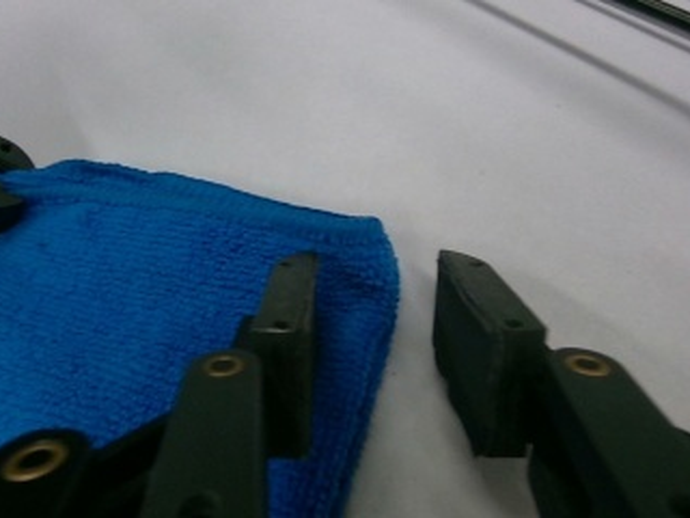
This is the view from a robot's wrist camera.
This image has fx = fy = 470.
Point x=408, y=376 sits 100 millimeters from the camera.
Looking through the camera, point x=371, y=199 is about 132 millimeters away.
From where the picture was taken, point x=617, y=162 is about 123 millimeters away.
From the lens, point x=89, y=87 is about 179 millimeters away.
